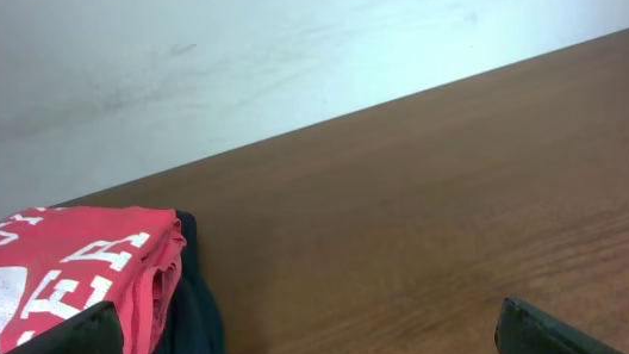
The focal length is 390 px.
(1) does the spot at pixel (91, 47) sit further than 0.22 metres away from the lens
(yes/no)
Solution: yes
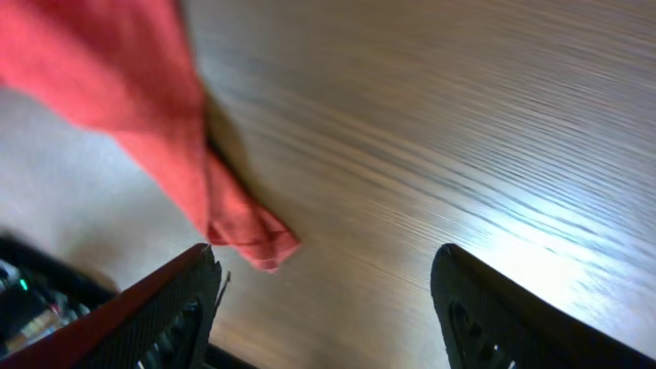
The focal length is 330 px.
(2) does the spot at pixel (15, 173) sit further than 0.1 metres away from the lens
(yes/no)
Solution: yes
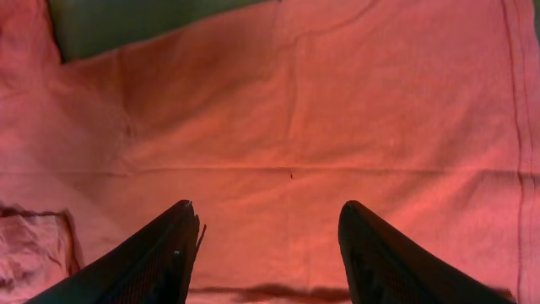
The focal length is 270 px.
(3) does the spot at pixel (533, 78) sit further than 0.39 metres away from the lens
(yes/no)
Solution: no
